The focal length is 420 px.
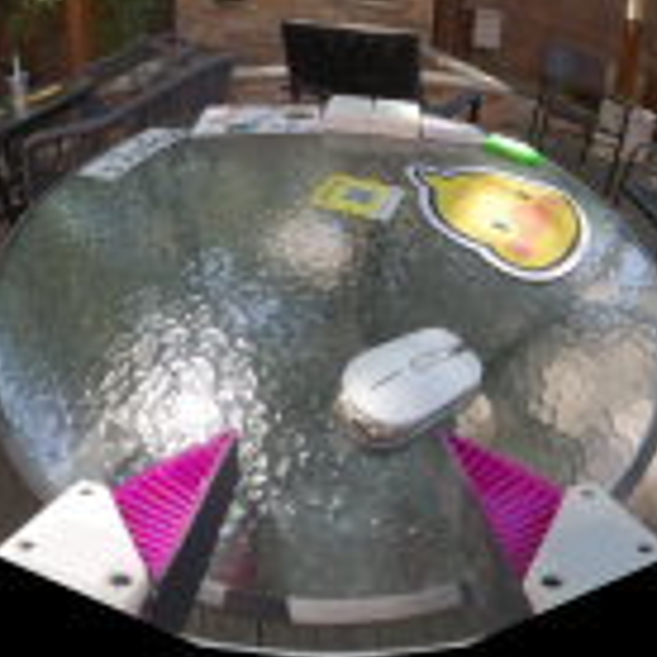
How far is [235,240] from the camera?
37.6 cm

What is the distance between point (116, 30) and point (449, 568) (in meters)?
4.059

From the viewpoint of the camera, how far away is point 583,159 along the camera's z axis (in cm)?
250.6

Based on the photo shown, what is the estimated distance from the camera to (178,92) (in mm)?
760

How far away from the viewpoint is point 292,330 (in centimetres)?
29.9

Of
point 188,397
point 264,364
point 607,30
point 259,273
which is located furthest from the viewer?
point 607,30

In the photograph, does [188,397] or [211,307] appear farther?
[211,307]

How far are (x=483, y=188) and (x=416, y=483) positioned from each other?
0.393 metres

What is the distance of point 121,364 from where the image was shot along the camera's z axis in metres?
0.268

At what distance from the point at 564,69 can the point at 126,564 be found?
10.177 feet

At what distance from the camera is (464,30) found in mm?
3285

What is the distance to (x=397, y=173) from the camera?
49.1cm

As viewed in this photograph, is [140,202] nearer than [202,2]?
Yes

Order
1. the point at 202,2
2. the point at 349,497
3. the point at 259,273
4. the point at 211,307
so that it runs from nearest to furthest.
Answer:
the point at 349,497, the point at 211,307, the point at 259,273, the point at 202,2

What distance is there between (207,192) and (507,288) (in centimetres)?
33.4

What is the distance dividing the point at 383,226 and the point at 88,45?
3659 mm

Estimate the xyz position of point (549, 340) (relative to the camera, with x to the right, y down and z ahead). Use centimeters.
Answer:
(17.5, 1.3, 29.8)

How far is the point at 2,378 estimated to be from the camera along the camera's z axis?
245 mm

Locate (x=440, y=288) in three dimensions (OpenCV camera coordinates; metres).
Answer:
(0.093, -0.033, 0.338)

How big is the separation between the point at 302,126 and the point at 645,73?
5629mm

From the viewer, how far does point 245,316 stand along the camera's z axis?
1.008ft

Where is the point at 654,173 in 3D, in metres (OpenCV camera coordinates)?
(2.920, -1.281, 2.641)
